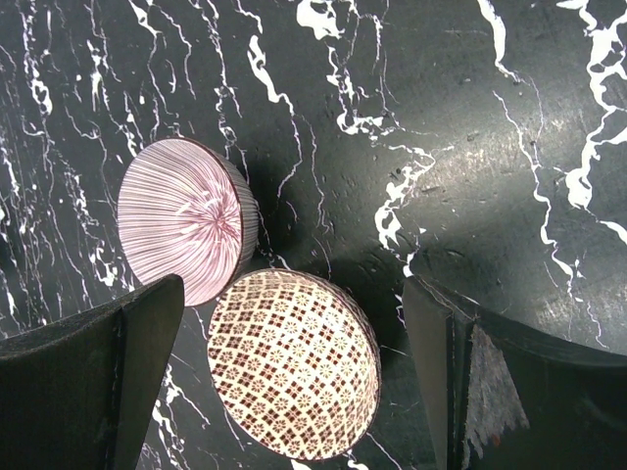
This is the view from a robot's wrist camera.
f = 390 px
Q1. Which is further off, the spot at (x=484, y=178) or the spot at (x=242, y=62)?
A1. The spot at (x=242, y=62)

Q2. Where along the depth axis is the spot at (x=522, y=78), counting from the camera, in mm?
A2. About 208 mm

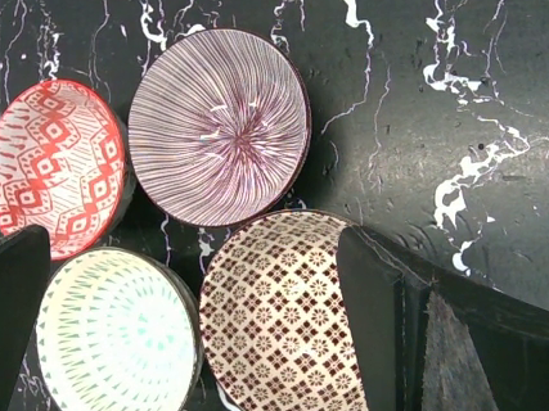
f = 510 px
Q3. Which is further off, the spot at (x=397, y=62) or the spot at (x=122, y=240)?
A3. The spot at (x=122, y=240)

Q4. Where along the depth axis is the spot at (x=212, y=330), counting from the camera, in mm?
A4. About 279 mm

